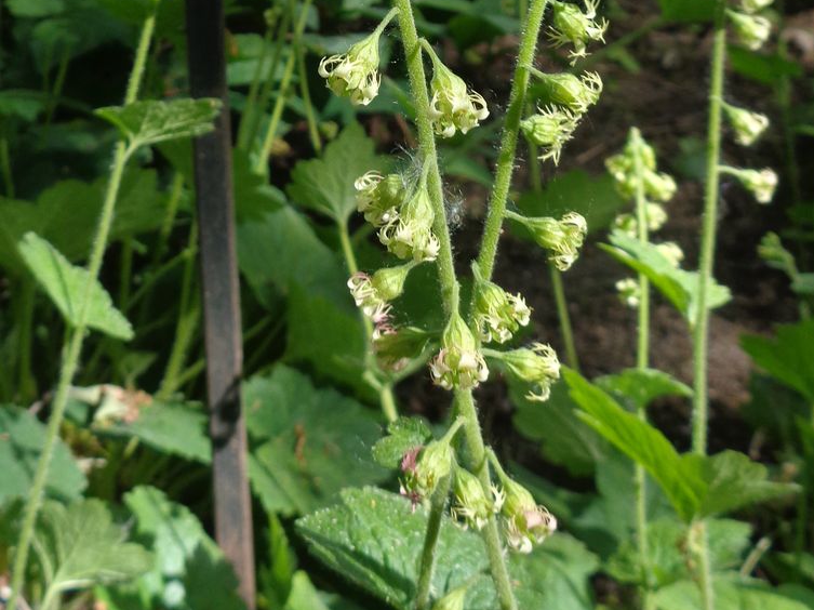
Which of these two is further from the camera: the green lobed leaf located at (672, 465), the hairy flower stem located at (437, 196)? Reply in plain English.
The green lobed leaf is deeper.

